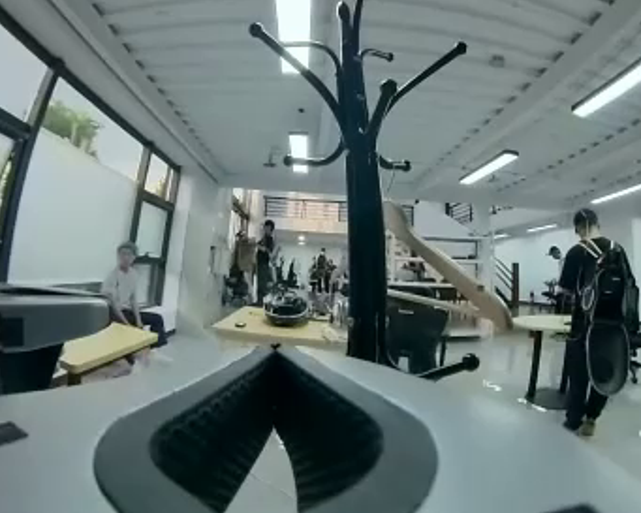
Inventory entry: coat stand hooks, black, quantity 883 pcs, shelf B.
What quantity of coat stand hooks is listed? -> 883 pcs
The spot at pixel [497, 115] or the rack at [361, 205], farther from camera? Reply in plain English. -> I'd go with the spot at pixel [497, 115].
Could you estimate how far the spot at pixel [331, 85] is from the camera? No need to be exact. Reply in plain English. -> That's 2.2 meters.
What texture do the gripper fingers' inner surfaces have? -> They are dark and ribbed.
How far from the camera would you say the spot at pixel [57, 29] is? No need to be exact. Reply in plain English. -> 1.1 meters or so.
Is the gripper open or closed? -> Closed at the tips
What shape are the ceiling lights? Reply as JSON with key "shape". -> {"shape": "long rectangle"}
